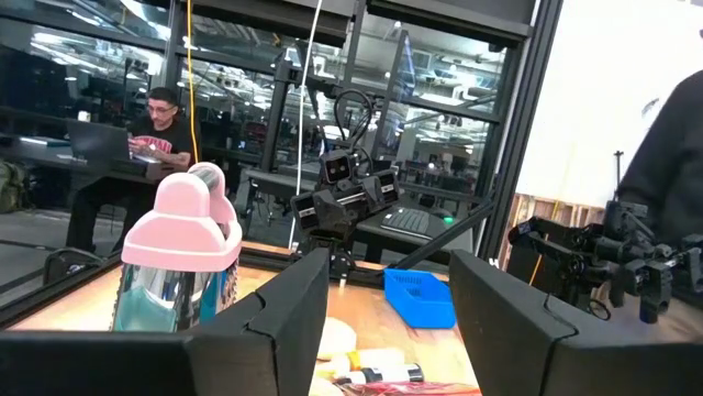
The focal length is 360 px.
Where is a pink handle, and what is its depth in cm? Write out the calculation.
Pixel: (174, 241)
Edges: (181, 173), (181, 271)
Size in the image = 271 − 173 = 98 px
Actual size ≈ 7.2 cm
Depth = focal length × actual size / size in the image = 360 × 7.2 / 98 = 26.4 cm
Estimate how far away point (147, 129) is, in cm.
249.7
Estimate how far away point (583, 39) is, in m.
2.716
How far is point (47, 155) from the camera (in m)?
2.053
